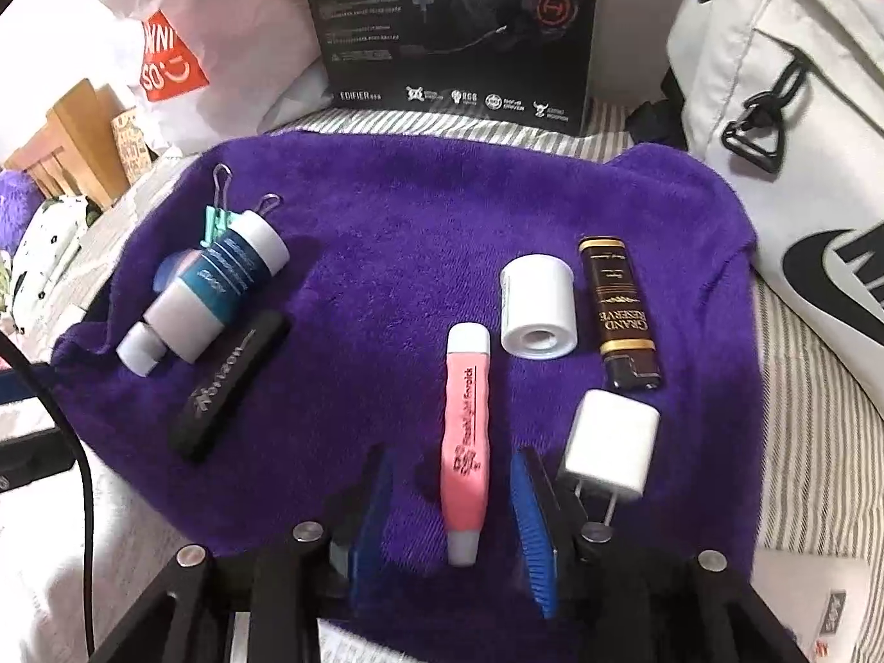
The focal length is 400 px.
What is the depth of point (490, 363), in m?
0.158
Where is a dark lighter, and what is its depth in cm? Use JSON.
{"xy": [620, 311], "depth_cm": 15.4}
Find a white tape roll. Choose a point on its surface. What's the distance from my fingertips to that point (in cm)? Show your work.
Where the fingertips would meet: at (455, 466), depth ≈ 12.9 cm
White tape roll: at (536, 307), depth ≈ 13.8 cm
Forward = object depth - fingertip depth = 13.8 - 12.9 = 0.9 cm
Right of the fingertips ≈ 2.9 cm
Down from the fingertips ≈ -5.4 cm
Total distance = √(forward² + right² + down²) = √(0.9² + 2.9² + (-5.4)²) = 6.2 cm
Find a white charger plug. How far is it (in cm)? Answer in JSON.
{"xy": [613, 443], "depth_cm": 11.4}
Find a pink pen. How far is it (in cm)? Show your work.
Location: (466, 447)
Edge pixels: (442, 444), (489, 445)
Apparent size = √((489 - 442)² + (445 - 444)²) = 47 px
True size ≈ 1.6 cm
Depth = focal length · true size / apparent size = 400 · 1.6 / 47 = 13.6 cm
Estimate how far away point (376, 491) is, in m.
0.093
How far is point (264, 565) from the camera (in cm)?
6.3
